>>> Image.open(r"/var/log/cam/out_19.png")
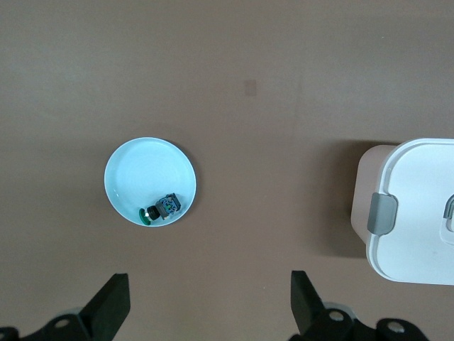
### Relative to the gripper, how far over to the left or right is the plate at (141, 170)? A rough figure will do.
left 17 centimetres

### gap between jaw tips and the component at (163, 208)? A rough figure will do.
40 centimetres

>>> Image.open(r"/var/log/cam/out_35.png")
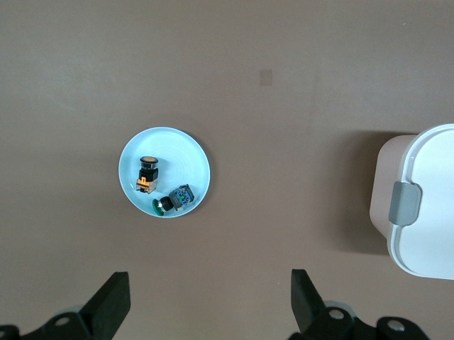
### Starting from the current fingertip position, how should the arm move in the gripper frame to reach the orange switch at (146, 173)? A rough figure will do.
left 15 centimetres / up 3 centimetres / forward 37 centimetres

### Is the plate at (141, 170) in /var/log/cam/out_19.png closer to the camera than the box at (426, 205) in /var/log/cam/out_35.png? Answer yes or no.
no

